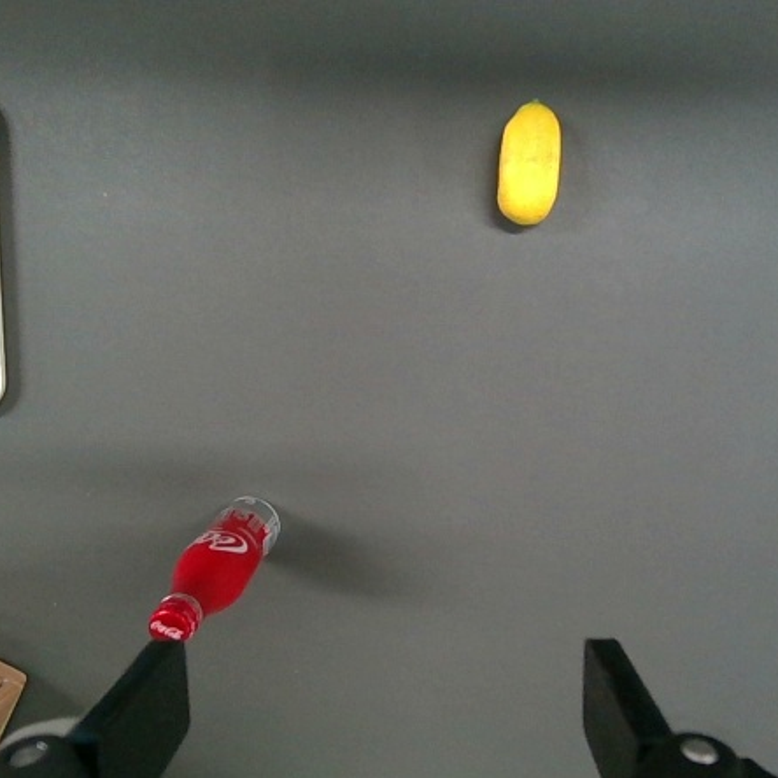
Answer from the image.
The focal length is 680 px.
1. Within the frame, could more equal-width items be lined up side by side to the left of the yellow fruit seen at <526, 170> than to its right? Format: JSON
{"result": "yes"}
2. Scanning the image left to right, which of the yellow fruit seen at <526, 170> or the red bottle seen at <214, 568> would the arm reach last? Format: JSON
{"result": "the yellow fruit"}
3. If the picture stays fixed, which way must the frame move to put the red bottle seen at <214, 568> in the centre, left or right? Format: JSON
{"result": "left"}
